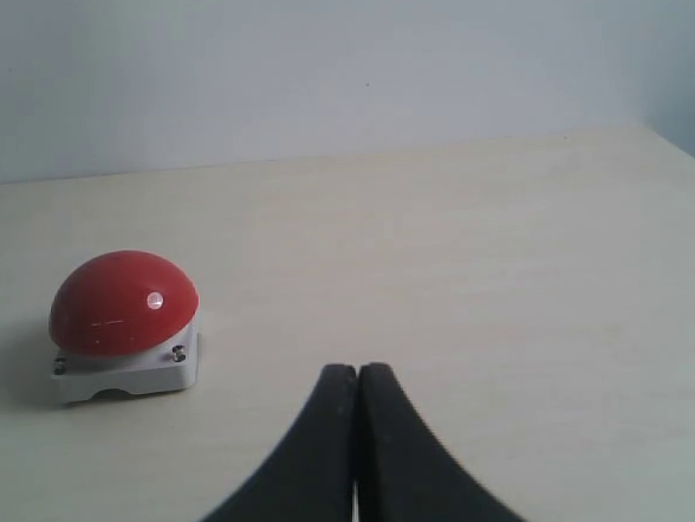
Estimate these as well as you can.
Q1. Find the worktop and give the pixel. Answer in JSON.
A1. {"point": [511, 279]}

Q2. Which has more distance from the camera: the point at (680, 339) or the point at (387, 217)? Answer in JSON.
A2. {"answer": "point at (387, 217)"}

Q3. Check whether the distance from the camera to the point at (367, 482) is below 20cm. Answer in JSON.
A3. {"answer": true}

